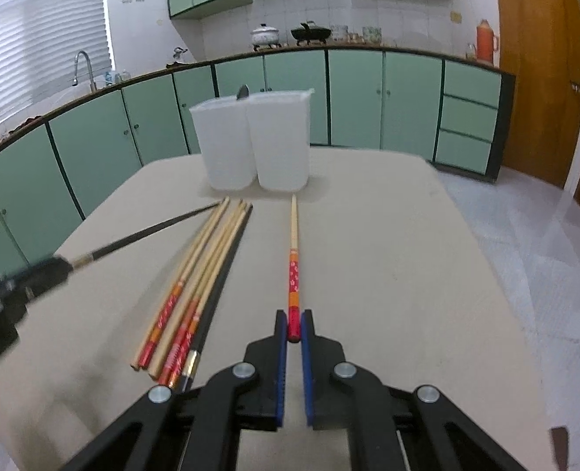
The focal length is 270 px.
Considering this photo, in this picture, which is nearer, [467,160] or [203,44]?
[467,160]

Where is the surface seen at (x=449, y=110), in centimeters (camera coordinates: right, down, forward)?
(95.7, -78.0, 129.4)

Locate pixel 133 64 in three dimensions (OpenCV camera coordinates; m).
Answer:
(-1.280, -1.435, 1.597)

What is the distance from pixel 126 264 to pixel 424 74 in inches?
67.05

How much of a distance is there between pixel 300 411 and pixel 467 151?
1.79 metres

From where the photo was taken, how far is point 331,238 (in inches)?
10.49

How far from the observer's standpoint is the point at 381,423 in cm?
4.9

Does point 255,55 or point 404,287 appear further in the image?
point 255,55

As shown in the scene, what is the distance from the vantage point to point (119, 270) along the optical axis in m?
0.25

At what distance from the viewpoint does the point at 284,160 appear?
12.81 inches

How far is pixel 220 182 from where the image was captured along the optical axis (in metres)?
0.37

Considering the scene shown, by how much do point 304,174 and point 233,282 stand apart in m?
0.18

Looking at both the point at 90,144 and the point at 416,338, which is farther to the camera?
the point at 90,144

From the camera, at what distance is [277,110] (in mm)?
281

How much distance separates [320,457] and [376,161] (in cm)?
41.3

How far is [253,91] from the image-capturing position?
1806 mm

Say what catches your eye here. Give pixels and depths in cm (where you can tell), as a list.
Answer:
- beige table (379, 273): 22.3 cm
- wooden chopstick (293, 246): 20.9 cm
- black chopstick (147, 233)

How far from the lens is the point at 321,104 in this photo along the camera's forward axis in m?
1.67
